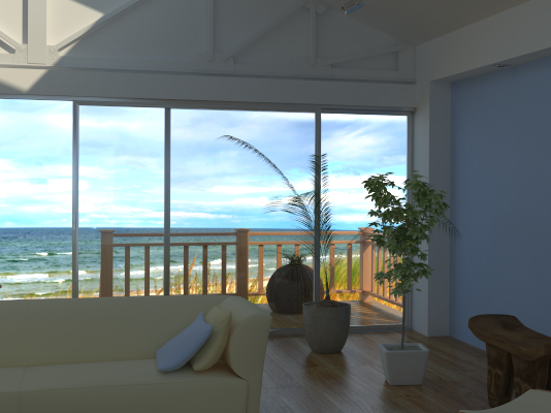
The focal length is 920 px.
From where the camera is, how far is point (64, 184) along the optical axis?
551 inches

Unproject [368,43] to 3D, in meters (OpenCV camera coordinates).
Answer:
(0.83, -1.44, 8.07)

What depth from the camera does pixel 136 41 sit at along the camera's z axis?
766 cm

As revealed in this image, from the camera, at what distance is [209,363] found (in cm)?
470

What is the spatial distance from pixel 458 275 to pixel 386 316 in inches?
34.1

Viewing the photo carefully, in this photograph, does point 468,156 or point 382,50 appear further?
point 382,50

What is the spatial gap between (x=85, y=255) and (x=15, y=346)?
8.35 ft

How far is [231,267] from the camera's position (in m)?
7.84

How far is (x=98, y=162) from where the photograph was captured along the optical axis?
7.60m

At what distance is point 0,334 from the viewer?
5082 mm

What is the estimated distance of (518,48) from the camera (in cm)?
614

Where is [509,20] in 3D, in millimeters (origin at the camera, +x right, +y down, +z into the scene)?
(1636, -1307, 6277)

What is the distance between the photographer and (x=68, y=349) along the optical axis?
16.8 feet

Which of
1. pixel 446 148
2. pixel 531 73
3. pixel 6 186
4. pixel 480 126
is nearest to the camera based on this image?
pixel 531 73

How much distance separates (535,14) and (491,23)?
67cm

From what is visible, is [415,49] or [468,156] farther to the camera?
[415,49]

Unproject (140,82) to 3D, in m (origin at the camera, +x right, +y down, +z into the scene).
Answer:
(-1.09, -1.01, 7.58)

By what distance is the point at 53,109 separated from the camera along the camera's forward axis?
1393 cm

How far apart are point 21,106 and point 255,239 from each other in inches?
281

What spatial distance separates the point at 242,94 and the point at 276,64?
0.42 metres

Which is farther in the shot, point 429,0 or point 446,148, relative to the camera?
point 446,148

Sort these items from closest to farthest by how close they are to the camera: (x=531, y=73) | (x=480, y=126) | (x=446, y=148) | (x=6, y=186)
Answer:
(x=531, y=73) < (x=480, y=126) < (x=446, y=148) < (x=6, y=186)

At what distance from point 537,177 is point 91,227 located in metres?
3.59
